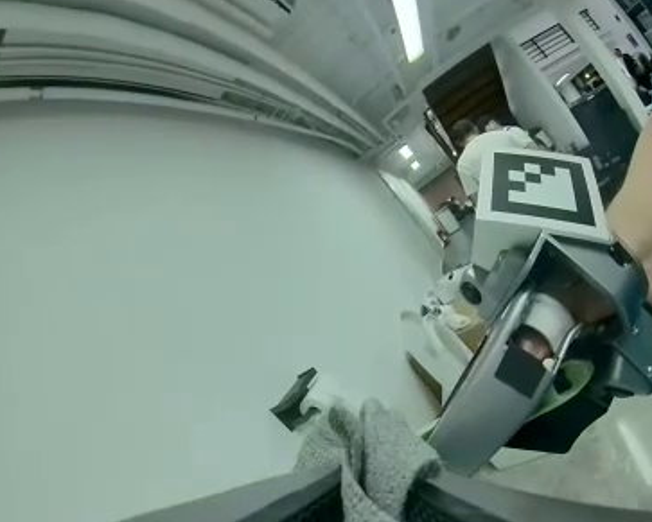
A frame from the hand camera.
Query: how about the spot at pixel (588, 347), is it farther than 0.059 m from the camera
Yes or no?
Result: yes
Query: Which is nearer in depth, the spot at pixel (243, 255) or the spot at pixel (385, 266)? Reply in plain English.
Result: The spot at pixel (243, 255) and the spot at pixel (385, 266) differ in depth, and the closer of them is the spot at pixel (243, 255).
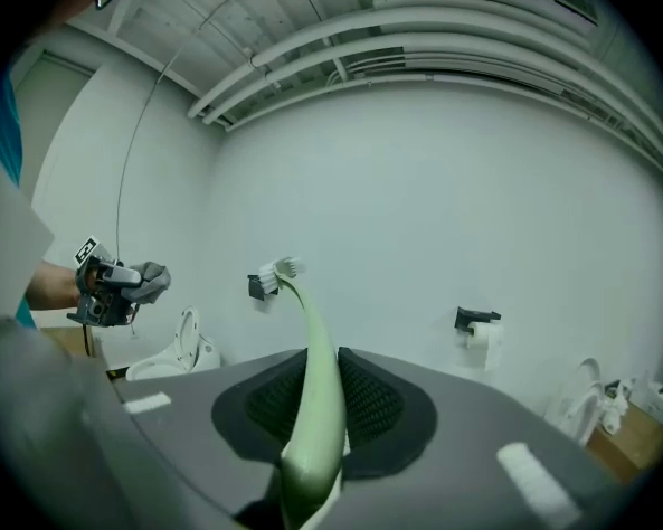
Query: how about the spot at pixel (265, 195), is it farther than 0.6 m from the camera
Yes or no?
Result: yes
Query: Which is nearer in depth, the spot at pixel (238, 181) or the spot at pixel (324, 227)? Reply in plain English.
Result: The spot at pixel (238, 181) and the spot at pixel (324, 227) differ in depth, and the closer of them is the spot at pixel (324, 227).
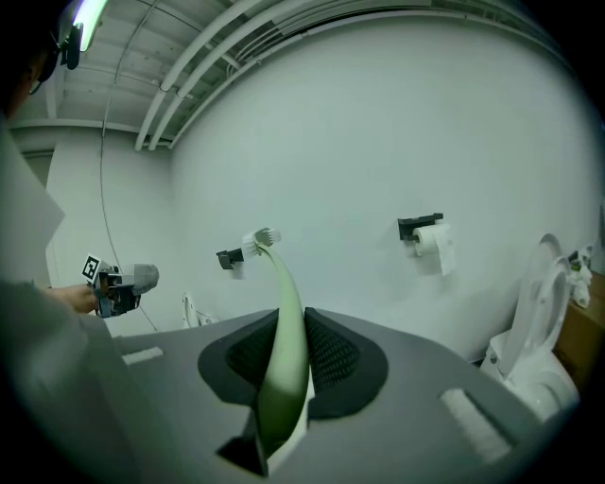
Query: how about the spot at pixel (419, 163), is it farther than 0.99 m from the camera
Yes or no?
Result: no
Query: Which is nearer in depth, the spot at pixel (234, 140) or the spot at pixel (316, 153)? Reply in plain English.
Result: The spot at pixel (234, 140) and the spot at pixel (316, 153) differ in depth, and the closer of them is the spot at pixel (316, 153).
